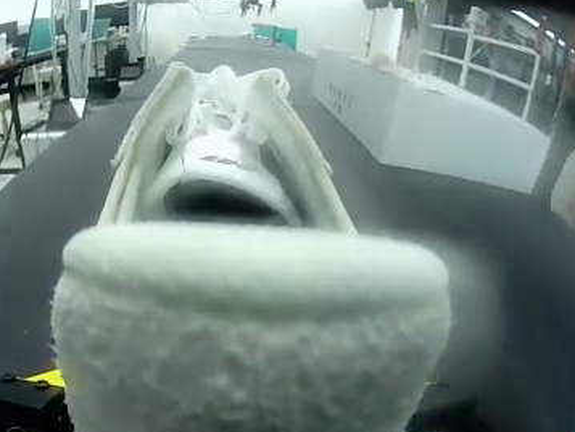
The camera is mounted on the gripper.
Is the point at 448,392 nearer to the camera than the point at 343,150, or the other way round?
The point at 448,392
